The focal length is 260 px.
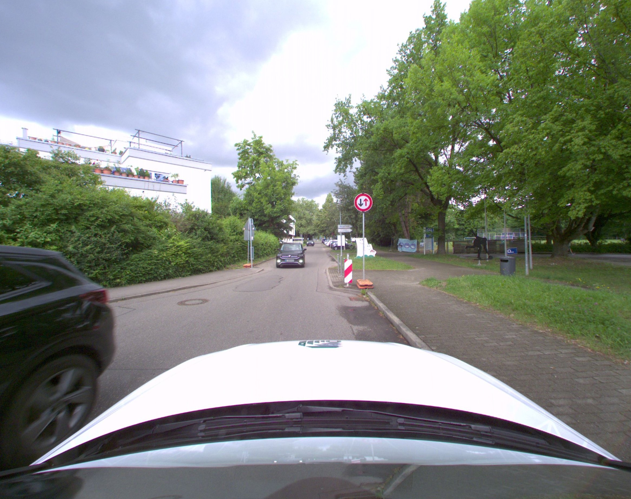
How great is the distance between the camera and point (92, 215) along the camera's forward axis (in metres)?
8.23

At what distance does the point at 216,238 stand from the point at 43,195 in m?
6.51

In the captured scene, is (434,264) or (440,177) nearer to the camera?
(440,177)

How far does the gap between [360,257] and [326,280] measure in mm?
11750

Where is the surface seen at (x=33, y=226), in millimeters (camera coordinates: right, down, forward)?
(-7940, -643, 7371)

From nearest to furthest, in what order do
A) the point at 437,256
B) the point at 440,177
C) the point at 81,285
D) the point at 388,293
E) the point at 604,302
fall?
the point at 81,285 < the point at 604,302 < the point at 388,293 < the point at 440,177 < the point at 437,256

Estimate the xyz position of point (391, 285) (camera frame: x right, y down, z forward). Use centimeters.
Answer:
(245, 114, 851)

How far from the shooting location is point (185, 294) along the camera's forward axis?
26.3ft

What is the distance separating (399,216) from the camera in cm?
3707

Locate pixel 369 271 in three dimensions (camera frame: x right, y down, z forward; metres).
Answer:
(2.78, 1.11, 13.40)

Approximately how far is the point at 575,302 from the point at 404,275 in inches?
294

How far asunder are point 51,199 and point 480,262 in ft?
74.4

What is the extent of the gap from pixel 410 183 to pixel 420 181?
131 centimetres

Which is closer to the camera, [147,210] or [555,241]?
[147,210]

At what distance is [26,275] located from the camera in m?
2.35

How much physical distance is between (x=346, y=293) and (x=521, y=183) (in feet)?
35.4

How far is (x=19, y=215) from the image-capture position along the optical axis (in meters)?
7.23

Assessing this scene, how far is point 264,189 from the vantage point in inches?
1343

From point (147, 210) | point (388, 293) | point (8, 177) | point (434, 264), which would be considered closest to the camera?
point (388, 293)

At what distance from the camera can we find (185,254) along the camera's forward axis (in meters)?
11.7

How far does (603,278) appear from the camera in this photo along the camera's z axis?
1133 centimetres

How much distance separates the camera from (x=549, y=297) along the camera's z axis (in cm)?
480

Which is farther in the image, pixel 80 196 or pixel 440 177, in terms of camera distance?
pixel 440 177
